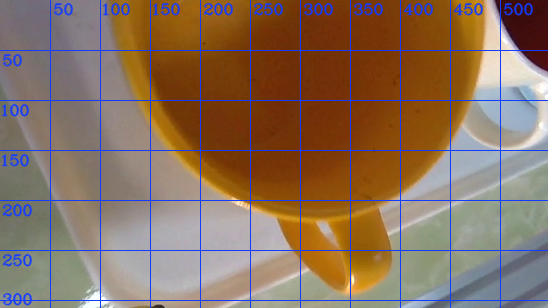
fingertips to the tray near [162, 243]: 0.089 m
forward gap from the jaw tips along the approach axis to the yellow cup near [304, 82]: 0.094 m
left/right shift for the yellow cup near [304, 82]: left by 0.003 m
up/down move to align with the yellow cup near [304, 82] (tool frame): up by 0.033 m
